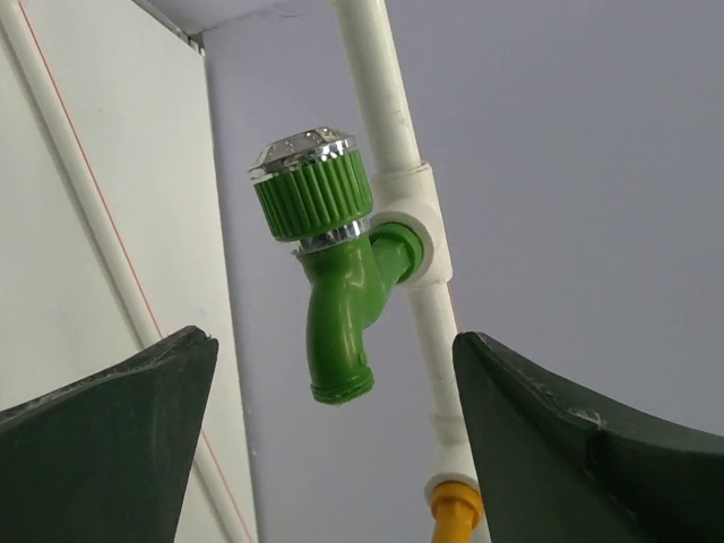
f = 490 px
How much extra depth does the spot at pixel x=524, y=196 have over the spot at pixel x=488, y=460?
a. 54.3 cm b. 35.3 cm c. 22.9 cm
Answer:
a.
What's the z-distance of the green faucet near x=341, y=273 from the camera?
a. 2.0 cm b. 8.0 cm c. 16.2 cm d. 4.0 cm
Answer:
c.
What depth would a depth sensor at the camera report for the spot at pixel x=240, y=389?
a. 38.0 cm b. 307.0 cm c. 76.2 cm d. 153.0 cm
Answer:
c.
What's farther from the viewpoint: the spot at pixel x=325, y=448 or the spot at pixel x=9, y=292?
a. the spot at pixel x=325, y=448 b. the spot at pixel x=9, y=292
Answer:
a.
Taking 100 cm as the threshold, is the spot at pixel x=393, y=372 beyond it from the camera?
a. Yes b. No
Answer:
b.
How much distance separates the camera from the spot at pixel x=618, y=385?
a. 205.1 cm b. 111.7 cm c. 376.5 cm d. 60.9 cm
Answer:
d.
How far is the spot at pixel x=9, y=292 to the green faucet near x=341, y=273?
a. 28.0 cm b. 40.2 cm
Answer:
b.
